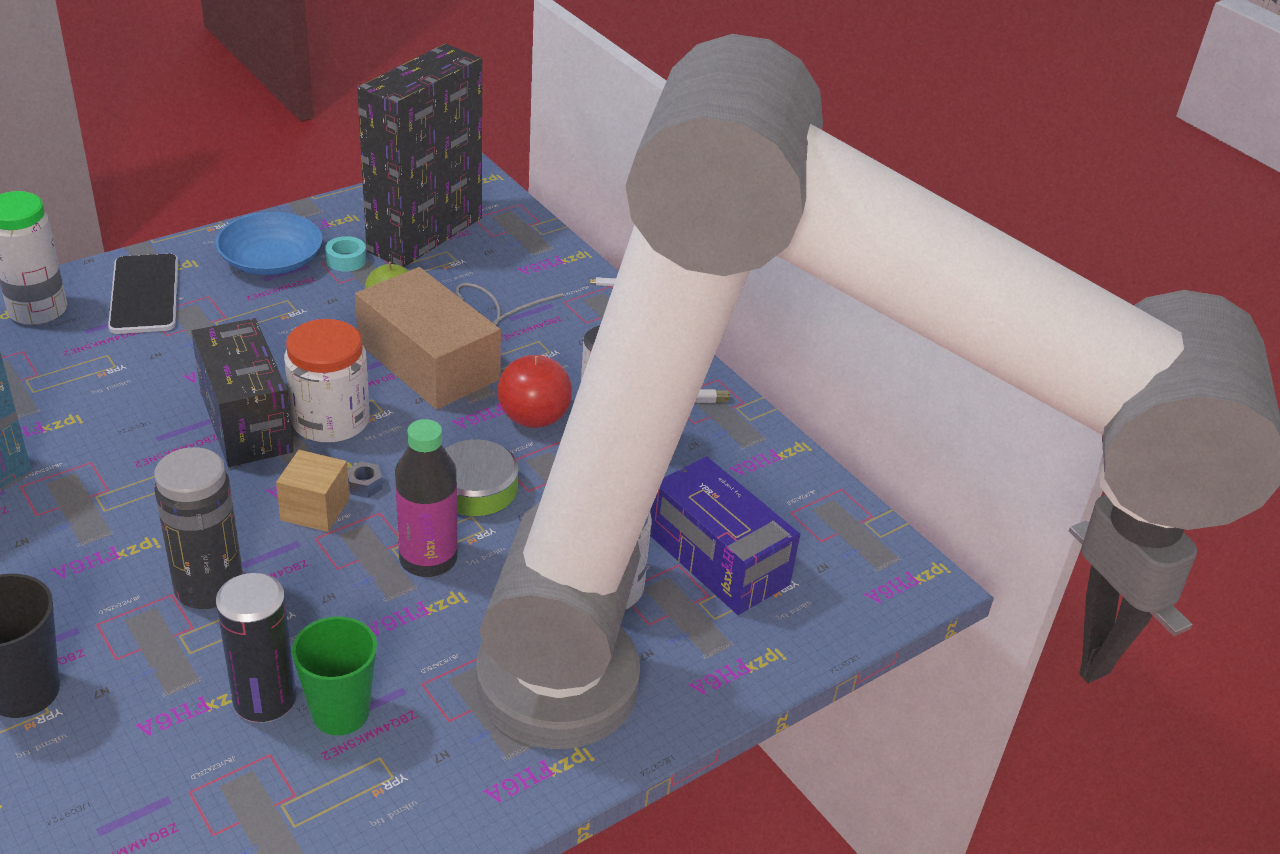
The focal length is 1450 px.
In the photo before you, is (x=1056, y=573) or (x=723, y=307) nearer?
(x=723, y=307)

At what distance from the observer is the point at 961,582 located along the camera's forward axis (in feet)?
4.652

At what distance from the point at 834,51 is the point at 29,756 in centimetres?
310.7

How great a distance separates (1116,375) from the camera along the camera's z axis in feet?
2.977

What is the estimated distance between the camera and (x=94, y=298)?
1.666m

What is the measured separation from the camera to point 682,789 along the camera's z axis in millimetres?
2008

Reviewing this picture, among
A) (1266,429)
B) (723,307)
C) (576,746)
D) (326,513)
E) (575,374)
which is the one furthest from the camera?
(575,374)

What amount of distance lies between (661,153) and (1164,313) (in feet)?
1.167

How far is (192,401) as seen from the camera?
1.540 metres

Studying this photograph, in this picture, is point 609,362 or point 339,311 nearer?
point 609,362

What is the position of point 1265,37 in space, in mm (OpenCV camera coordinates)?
(1472, -917, 3415)

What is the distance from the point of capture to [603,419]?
3.375ft

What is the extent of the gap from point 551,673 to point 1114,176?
2.667m

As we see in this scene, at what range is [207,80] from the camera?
3462mm

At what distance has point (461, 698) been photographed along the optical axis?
126.3 centimetres

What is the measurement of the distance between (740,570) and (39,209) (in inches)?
33.32

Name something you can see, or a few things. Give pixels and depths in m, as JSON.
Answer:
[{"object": "bottle", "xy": [426, 503], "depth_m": 1.310}]

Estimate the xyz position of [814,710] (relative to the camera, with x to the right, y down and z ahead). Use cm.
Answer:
(15.8, 25.7, 131.3)
